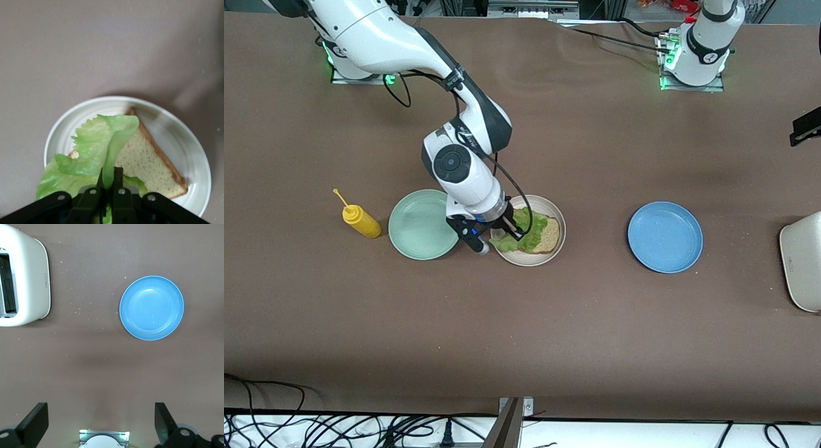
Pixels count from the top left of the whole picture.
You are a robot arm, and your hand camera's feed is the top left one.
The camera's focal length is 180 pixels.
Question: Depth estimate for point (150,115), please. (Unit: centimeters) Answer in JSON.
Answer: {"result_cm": 19.5}

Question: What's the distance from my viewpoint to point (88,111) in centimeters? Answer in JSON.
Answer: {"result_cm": 20.7}

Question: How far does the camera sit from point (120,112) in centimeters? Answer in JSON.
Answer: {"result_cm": 20.3}

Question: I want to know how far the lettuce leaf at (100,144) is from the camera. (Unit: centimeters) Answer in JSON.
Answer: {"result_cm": 14.3}

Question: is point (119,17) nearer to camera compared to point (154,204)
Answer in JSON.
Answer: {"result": false}

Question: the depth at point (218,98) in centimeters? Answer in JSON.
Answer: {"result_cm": 18.0}

